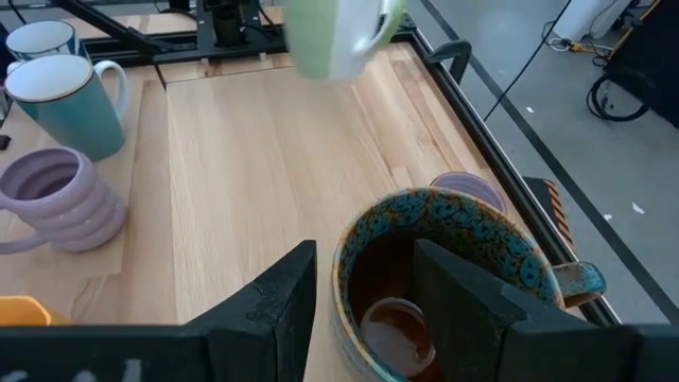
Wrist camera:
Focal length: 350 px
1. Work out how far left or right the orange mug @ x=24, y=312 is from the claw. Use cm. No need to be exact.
28 cm to the left
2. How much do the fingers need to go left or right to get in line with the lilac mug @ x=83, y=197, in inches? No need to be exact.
11 in to the left
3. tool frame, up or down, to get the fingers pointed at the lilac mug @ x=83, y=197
down
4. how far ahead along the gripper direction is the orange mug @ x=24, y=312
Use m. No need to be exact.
0.15 m
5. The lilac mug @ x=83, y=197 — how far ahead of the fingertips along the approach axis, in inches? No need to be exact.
10 in
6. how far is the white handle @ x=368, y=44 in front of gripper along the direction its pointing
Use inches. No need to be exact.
9 in
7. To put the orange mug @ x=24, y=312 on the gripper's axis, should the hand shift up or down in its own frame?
down
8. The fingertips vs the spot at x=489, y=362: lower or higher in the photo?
higher
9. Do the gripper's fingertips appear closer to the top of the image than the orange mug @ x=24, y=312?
yes
